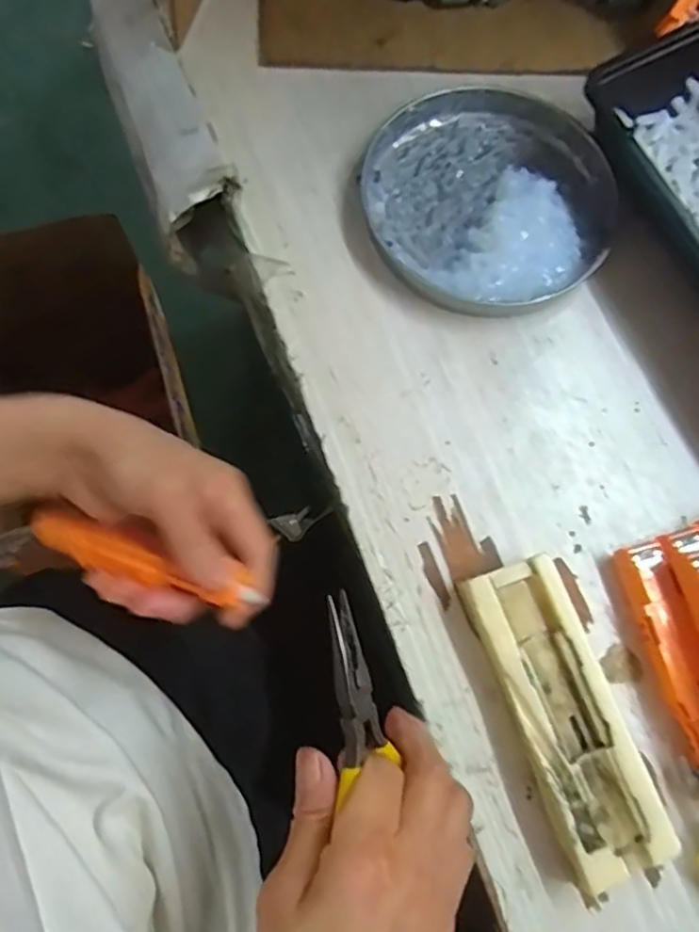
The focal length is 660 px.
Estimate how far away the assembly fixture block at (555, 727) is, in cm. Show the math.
Edges: (498, 569), (633, 872)
Physical size ≈ 15.3 cm
Apparent size = √((633 − 498)² + (872 − 569)²) = 332 px
Distance = focal length × physical size ÷ apparent size = 660 × 15.3 ÷ 332 = 30.4 cm
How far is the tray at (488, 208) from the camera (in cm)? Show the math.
Edges: (360, 200), (619, 200)
Physical size ≈ 15.0 cm
Apparent size = 619 − 360 = 259 px
Distance = focal length × physical size ÷ apparent size = 660 × 15.0 ÷ 259 = 38.2 cm
